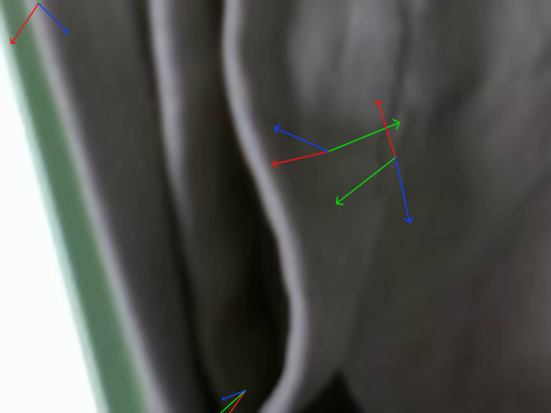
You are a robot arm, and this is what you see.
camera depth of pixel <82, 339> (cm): 23.4
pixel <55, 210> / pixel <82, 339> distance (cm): 2.8
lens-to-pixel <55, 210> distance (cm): 22.8
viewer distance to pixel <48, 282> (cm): 23.4
